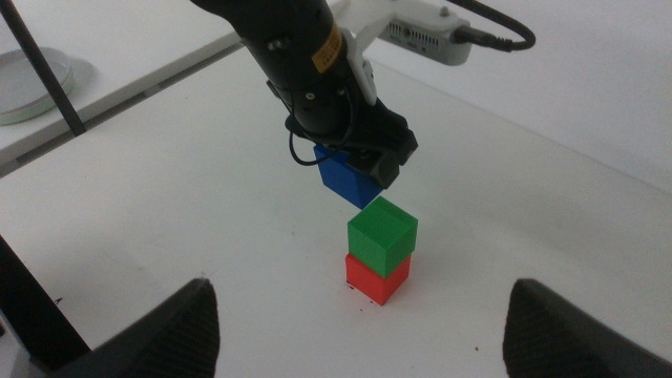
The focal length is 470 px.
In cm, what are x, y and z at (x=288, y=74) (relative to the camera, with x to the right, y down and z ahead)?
(-2.8, -6.7, 28.1)

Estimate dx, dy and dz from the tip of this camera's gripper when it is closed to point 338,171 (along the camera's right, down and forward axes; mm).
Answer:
(-5, -45, 276)

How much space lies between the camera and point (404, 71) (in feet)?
2.643

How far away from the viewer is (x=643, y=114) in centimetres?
57.7

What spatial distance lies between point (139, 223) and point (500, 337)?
0.451 meters

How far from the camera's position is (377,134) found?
0.333 m

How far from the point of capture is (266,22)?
24.6cm

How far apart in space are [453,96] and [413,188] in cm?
21.2

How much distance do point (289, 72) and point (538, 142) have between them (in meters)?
0.515

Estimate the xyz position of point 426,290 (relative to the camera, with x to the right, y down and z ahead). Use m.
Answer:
(0.101, 0.114, 0.532)

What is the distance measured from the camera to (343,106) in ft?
1.033

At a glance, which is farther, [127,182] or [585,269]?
[127,182]

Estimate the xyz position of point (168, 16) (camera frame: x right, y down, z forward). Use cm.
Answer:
(-32.9, -33.6, 93.6)

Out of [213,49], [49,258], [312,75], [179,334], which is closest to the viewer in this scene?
[179,334]

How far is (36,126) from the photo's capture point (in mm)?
737

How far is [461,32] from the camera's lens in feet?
1.012

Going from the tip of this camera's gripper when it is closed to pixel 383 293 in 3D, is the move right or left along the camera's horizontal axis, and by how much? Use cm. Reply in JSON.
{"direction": "right", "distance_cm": 4.4}

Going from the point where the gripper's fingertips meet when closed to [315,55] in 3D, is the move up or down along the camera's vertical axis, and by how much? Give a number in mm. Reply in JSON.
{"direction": "up", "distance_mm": 108}

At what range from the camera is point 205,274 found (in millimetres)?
556

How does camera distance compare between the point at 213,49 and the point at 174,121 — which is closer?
the point at 174,121

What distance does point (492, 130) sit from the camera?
2.314 feet

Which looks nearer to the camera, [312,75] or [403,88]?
[312,75]

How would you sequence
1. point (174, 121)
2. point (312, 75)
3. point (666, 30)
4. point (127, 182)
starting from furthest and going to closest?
point (174, 121)
point (127, 182)
point (666, 30)
point (312, 75)

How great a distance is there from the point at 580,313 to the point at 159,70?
0.848m

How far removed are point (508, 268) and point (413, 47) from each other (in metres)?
0.322

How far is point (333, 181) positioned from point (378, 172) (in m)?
0.060

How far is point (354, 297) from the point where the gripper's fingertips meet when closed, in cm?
42.0
